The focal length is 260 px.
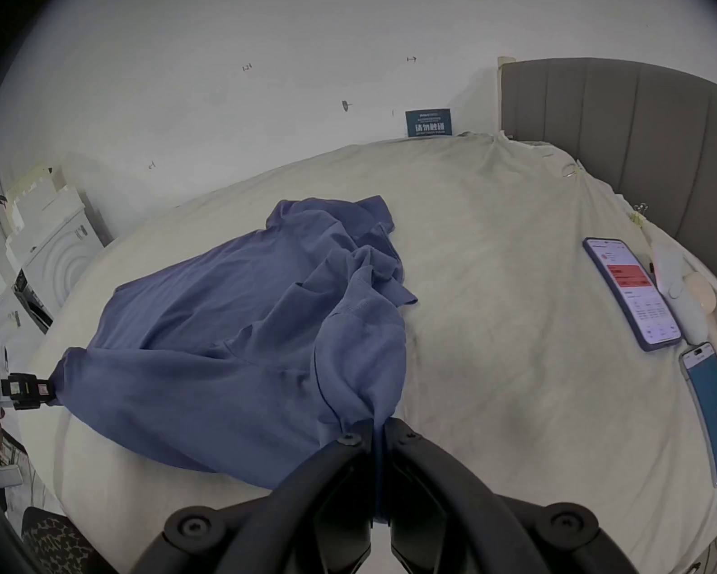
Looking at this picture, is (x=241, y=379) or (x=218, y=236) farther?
(x=218, y=236)

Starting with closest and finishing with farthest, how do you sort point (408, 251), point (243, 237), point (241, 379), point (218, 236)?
point (241, 379), point (408, 251), point (243, 237), point (218, 236)

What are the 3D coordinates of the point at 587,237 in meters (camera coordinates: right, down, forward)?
(0.292, -0.074, 0.240)

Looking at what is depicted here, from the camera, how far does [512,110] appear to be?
0.623 metres

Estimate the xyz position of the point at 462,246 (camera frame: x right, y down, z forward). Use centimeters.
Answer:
(12.0, -4.9, 28.1)

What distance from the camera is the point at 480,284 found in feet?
0.766

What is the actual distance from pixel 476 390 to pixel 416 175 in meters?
0.438

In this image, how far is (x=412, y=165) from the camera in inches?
21.22

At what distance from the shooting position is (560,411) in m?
0.131

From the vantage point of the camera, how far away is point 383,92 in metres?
0.800

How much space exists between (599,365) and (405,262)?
22.2 centimetres

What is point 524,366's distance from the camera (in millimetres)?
164

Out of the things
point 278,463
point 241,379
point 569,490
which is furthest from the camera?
point 241,379

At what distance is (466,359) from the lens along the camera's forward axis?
183 millimetres

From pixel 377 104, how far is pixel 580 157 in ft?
2.421

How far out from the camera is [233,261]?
360 mm

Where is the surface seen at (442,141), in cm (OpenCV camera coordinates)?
(26.3, -48.9, 73.8)

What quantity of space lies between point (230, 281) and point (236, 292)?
0.107 ft

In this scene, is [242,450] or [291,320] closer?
[242,450]

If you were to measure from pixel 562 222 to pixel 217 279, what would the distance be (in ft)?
1.603

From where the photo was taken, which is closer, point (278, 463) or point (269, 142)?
point (278, 463)

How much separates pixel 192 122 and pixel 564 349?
1371 millimetres

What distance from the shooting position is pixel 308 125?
0.889 meters
